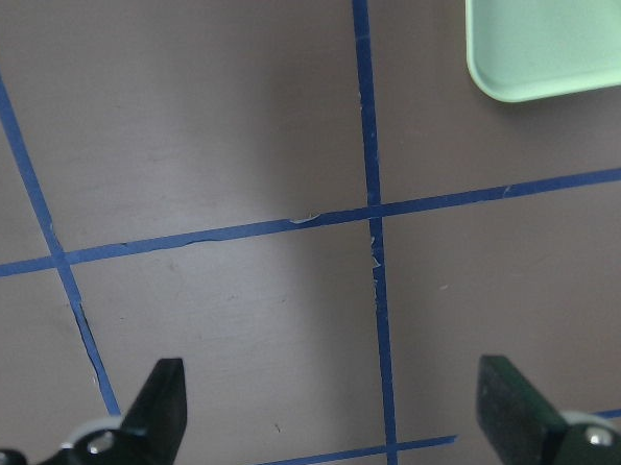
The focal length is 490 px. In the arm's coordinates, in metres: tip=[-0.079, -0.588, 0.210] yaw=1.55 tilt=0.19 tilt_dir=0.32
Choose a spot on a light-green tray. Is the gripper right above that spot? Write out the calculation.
Light-green tray: pixel (539, 51)
Going straight down, the gripper lands at: (297, 191)
Gap right in the image ~ 0.164 m
Gap up in the image ~ 0.091 m
Image right, in the arm's axes = (cos(yaw), sin(yaw)) = (cos(1.55), sin(1.55)) = (0.021, 1.000)
Image up, in the arm's axes = (-sin(yaw), cos(yaw)) = (-1.000, 0.021)
Move = gap right * image right + gap up * image up = 0.164 * (0.021, 1.000) + 0.091 * (-1.000, 0.021) = (-0.088, 0.166) m
Goal = tip + move = (-0.079, -0.588) + (-0.088, 0.166) = (-0.167, -0.422) m
Distance to move = sqrt((-0.088)**2 + 0.166**2) = 0.188 m
Lined up (within 0.02 m)? 0.188 >= 0.02, so no
